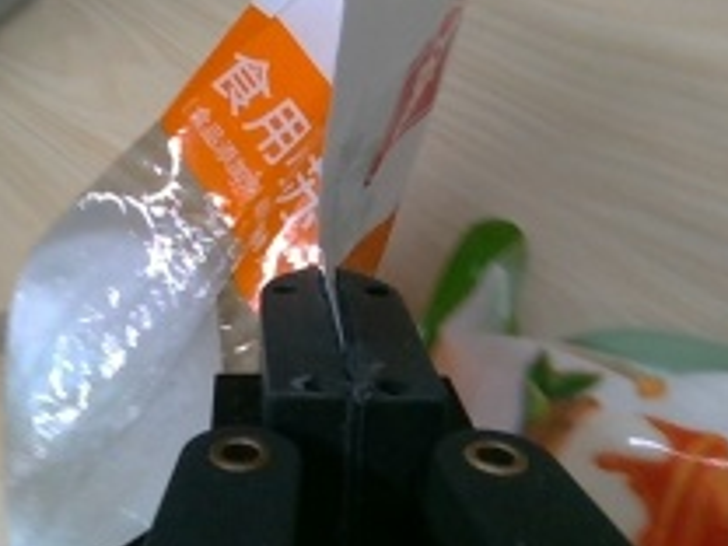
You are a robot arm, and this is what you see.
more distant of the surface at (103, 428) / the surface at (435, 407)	the surface at (103, 428)
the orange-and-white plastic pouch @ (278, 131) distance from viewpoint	13.4 cm
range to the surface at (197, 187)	14.2 cm
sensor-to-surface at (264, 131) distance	13.4 cm
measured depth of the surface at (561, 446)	12.5 cm
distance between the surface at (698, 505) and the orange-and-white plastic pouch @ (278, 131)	8.7 cm
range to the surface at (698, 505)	11.6 cm
